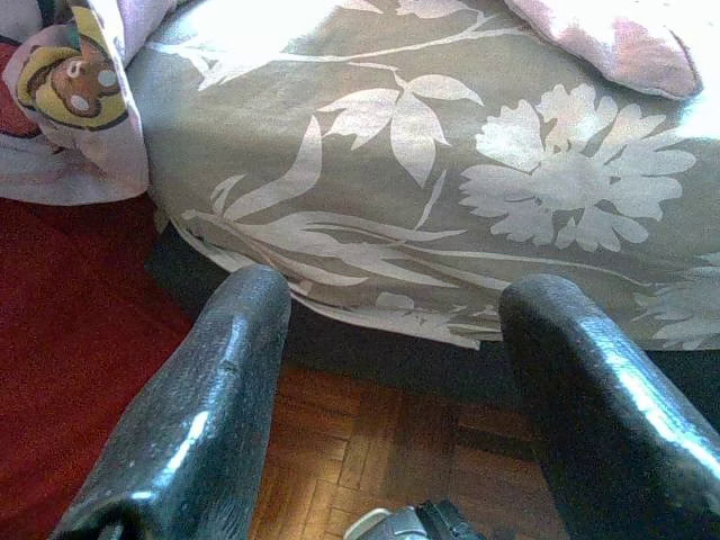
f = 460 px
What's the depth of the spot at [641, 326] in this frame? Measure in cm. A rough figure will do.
30 cm

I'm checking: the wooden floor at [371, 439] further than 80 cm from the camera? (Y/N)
N

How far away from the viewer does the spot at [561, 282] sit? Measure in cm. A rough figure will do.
9 cm

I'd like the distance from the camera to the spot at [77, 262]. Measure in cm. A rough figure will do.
41 cm

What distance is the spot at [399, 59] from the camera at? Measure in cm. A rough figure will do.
26 cm

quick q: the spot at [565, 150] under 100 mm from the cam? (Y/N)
N

